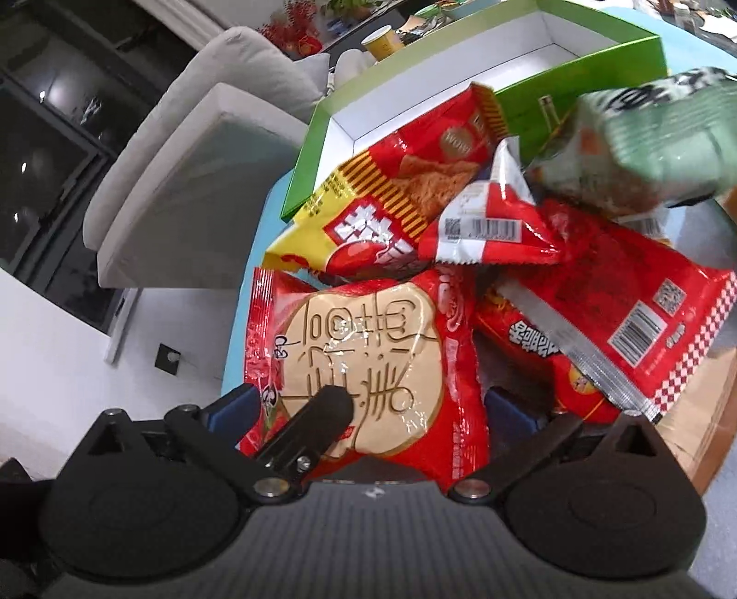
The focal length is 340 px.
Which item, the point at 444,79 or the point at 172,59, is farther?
the point at 172,59

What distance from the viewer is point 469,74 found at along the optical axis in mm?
300

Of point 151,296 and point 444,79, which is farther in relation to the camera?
point 151,296

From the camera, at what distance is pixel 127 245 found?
0.504 metres

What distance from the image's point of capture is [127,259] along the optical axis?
21.30 inches

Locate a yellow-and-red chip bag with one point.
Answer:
(387, 203)

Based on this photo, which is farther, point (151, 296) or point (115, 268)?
point (151, 296)

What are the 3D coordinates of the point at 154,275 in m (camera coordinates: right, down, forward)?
(-0.486, -0.070, 0.645)

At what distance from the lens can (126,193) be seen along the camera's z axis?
0.489 meters

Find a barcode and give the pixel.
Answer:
(638,333)

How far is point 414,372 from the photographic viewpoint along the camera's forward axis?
0.124 metres

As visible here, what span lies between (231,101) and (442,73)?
10.62 inches

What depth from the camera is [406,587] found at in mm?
34

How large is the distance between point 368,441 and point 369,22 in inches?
90.16

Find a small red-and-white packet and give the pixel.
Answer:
(484, 226)

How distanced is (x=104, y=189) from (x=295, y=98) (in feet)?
1.412

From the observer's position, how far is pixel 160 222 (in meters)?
0.486

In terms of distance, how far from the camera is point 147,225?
0.478m

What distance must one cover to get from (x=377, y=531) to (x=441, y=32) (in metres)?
0.388

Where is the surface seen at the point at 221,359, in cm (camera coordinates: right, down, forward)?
(-53.8, 18.6, 112.3)

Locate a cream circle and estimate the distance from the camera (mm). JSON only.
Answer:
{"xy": [369, 364], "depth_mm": 129}

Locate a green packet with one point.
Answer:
(654, 134)
